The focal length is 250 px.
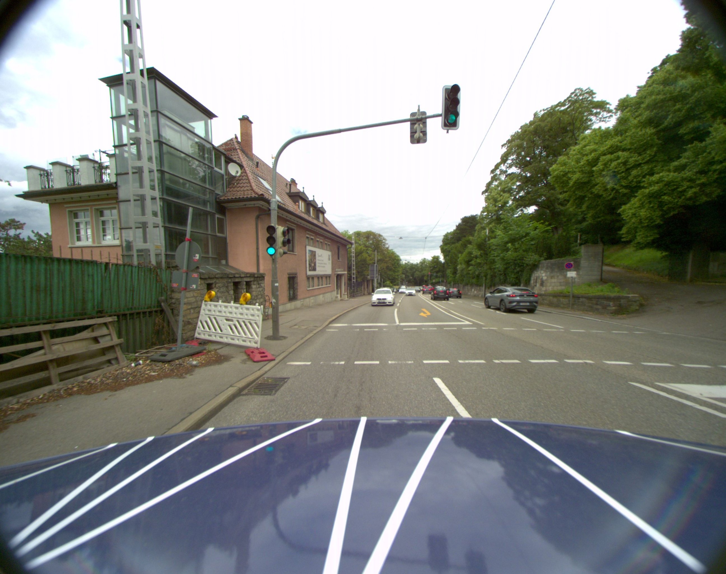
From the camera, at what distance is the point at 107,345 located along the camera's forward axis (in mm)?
4384

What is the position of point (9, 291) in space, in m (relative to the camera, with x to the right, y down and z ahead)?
(-4.58, 0.02, 3.29)

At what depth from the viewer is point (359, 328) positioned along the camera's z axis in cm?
1045

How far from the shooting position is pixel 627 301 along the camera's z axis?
12.5 metres

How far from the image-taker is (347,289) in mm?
29938

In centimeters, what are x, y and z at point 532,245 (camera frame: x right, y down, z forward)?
(1446, -378, 2187)

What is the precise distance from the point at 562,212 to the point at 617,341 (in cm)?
3851

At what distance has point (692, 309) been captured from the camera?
11.4m

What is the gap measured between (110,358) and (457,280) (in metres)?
55.0

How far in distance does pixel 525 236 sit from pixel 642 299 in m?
11.0

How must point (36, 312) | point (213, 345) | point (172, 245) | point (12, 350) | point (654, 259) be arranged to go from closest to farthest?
point (12, 350) → point (36, 312) → point (213, 345) → point (172, 245) → point (654, 259)

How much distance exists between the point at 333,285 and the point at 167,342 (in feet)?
61.2

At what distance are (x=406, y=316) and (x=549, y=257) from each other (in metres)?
13.9

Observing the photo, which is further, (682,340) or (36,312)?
(682,340)

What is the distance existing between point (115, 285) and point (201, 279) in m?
2.19

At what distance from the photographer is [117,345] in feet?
15.5

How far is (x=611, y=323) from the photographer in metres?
11.3

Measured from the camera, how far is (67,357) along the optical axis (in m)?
3.83

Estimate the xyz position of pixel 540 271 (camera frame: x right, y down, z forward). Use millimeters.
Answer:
(13765, -1418, 19913)

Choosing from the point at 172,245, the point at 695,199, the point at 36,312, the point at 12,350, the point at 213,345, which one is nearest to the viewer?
the point at 12,350

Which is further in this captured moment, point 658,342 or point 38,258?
point 38,258

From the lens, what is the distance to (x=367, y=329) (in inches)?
400

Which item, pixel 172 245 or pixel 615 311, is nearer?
pixel 172 245
